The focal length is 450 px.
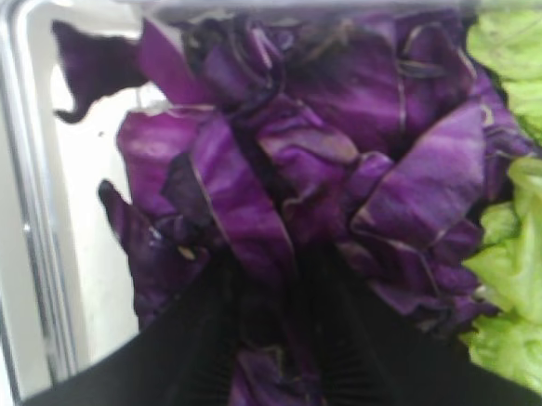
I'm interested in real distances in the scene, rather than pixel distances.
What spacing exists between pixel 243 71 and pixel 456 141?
0.052 metres

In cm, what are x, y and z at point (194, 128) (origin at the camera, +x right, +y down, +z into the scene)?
(-1.9, -1.8, 11.2)

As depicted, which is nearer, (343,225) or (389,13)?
(389,13)

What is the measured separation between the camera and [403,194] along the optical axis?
10.9 cm

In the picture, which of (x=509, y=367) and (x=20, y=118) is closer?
(x=20, y=118)

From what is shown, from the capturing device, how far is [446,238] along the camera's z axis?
11.2 centimetres

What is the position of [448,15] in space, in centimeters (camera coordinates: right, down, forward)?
(3.7, -3.9, 9.4)

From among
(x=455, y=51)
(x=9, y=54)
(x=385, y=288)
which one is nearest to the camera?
(x=9, y=54)

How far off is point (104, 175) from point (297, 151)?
66 mm

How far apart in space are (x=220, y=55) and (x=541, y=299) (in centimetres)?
10.4

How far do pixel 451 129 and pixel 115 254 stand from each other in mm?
104

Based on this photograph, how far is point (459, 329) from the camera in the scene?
129 millimetres

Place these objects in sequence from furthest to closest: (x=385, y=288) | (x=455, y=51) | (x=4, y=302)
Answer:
(x=4, y=302) > (x=385, y=288) > (x=455, y=51)

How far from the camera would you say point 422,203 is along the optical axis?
109 mm

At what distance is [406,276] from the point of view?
11.7cm

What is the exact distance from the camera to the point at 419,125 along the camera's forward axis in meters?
0.108

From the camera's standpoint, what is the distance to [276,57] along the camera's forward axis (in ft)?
0.317

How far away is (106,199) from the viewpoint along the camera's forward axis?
107 millimetres

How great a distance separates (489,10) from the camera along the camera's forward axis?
0.320 ft

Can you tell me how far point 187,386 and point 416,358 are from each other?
0.110 ft

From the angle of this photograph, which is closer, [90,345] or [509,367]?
[509,367]

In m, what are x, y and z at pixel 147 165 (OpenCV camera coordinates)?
(-0.031, -0.009, 0.113)

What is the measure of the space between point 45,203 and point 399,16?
8.0cm
